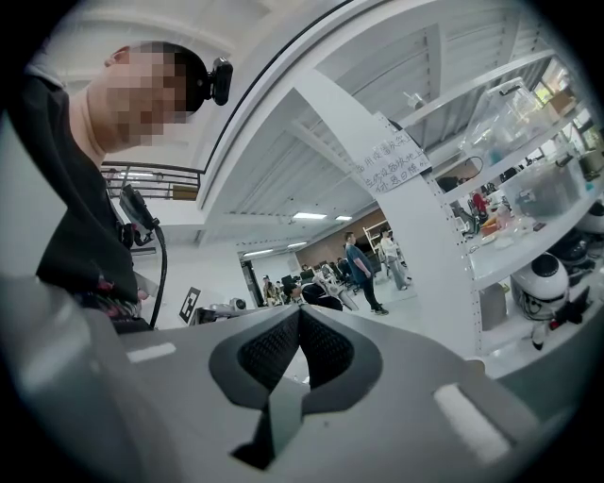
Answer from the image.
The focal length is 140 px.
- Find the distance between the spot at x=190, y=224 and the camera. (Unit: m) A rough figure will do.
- Around 2.0 m
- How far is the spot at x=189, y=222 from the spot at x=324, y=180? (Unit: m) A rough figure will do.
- Around 2.7 m
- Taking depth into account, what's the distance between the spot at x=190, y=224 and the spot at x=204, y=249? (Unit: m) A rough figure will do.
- Around 1.3 m
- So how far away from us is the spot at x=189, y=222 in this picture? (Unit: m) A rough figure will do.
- Around 2.0 m
